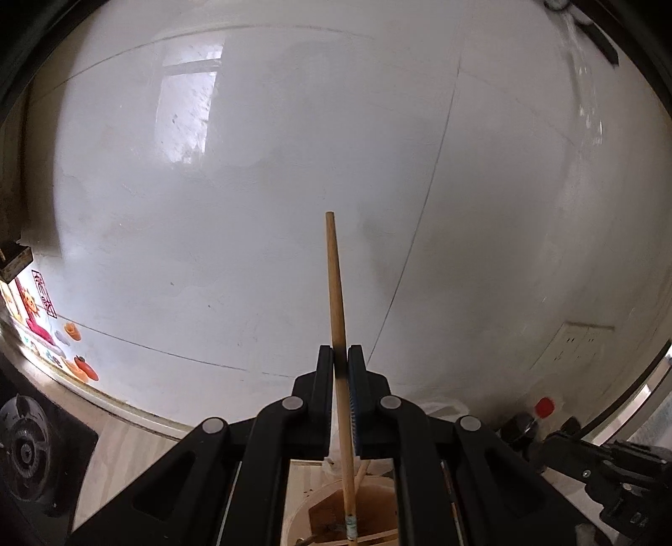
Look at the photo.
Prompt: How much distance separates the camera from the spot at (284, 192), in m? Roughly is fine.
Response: 0.14 m.

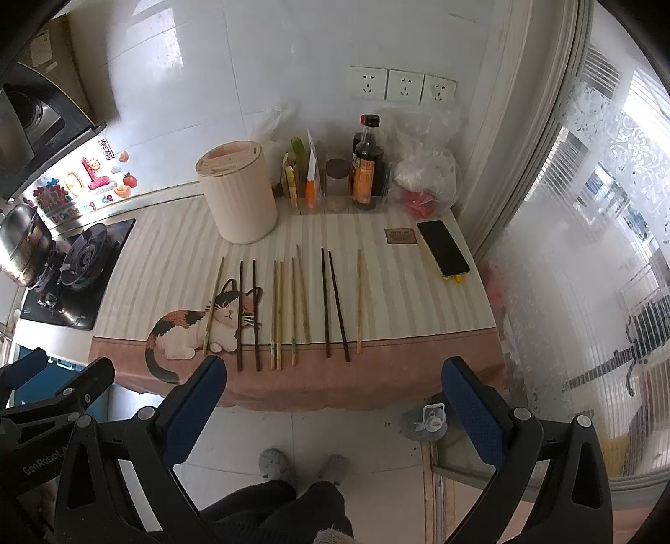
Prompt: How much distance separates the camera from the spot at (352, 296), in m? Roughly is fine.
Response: 0.54 m.

